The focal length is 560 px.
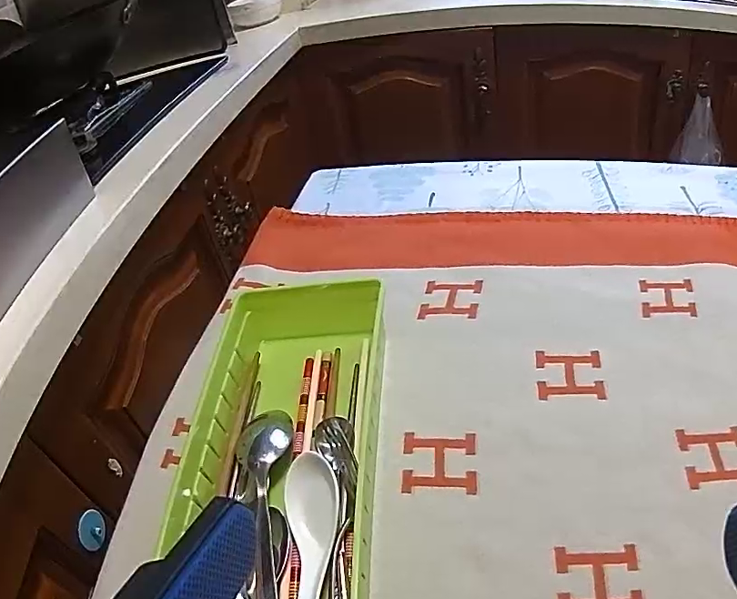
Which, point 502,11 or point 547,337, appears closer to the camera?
point 547,337

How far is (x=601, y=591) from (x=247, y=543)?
0.23 m

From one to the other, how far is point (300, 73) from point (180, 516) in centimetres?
87.4

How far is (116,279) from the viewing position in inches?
19.62

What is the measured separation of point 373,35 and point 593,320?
742 mm

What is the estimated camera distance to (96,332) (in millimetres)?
467

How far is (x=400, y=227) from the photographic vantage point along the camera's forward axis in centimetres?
53.0

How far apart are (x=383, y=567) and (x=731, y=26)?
3.391 feet

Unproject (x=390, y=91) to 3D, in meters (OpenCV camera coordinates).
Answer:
(0.029, -0.384, 0.993)

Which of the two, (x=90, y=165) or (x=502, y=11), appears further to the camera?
(x=502, y=11)

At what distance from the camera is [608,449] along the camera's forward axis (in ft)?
1.03

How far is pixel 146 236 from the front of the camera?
547 mm

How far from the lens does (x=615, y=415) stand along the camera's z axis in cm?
33.1

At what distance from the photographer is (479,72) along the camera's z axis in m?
0.94

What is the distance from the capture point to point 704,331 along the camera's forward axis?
14.42 inches

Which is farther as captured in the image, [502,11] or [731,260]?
[502,11]

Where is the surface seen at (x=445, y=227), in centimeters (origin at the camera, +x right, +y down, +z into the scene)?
(7.1, -6.8, 52.0)

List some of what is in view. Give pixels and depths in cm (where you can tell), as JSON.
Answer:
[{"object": "fork", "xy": [337, 438], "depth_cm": 33.5}, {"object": "metal spoon", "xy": [265, 450], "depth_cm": 34.7}, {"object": "wok", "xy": [24, 67]}, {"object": "green slotted tray", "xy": [317, 304], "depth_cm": 42.4}, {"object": "white ceramic spoon", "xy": [312, 514], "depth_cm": 30.2}, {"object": "cloth-covered table", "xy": [689, 396], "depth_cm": 32.7}]
